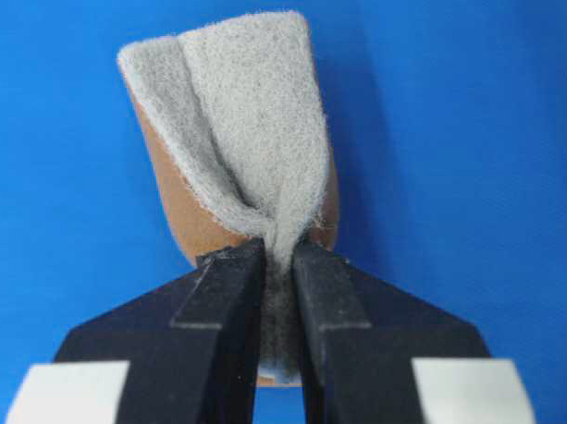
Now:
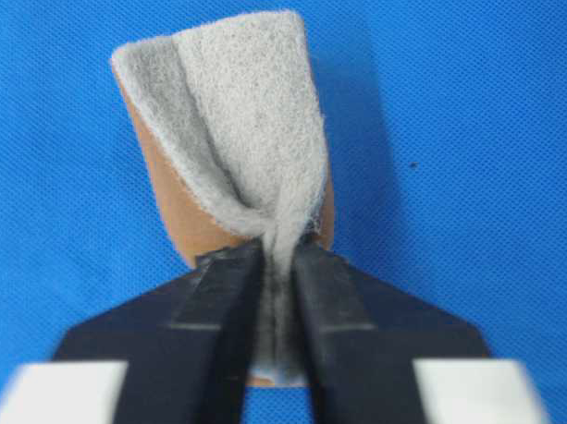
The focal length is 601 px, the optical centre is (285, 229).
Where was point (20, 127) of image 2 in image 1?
out of view
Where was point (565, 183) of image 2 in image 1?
hidden
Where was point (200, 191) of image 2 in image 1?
moved
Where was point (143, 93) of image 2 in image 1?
moved
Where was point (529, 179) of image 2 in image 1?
hidden
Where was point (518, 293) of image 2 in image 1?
hidden
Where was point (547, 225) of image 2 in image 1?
hidden
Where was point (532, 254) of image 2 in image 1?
hidden
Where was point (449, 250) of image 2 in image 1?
hidden
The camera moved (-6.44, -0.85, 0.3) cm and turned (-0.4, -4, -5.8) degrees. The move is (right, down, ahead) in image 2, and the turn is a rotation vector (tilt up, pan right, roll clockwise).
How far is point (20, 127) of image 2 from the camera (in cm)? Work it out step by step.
In image 1: out of view, so can't triangulate
Estimated depth ≈ 19.8 cm
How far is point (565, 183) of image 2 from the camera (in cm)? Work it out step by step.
In image 1: hidden, so can't triangulate
Estimated depth ≈ 19.8 cm
